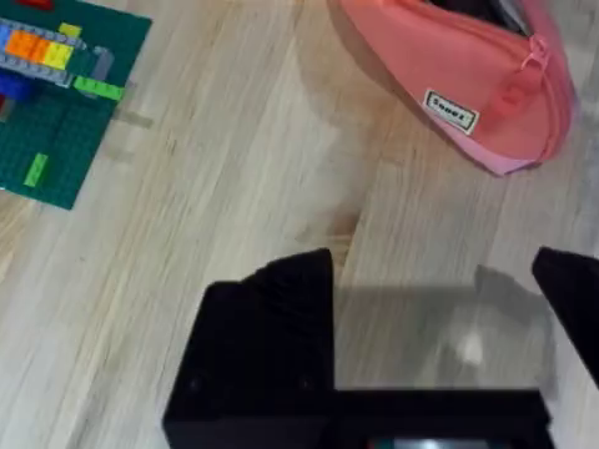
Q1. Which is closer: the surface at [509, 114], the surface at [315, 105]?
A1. The surface at [509, 114].

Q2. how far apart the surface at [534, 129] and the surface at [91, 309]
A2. approx 31.1 cm

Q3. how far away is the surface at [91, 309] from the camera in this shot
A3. It's roughly 32.3 cm from the lens.

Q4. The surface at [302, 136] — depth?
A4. 33.2 cm, roughly.

